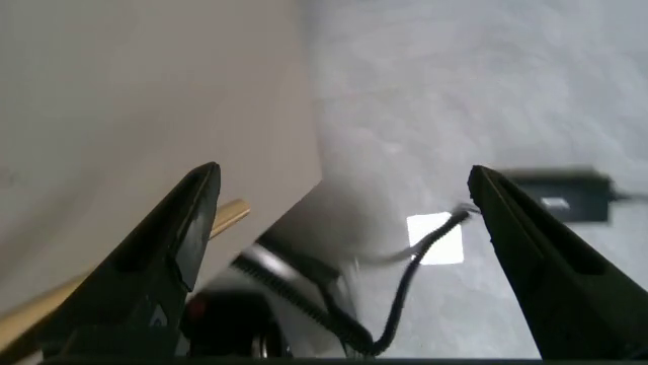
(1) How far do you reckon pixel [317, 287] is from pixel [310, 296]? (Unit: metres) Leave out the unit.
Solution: 0.018
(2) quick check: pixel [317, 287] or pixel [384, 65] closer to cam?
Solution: pixel [317, 287]
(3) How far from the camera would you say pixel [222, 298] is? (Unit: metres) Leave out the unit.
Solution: 0.562
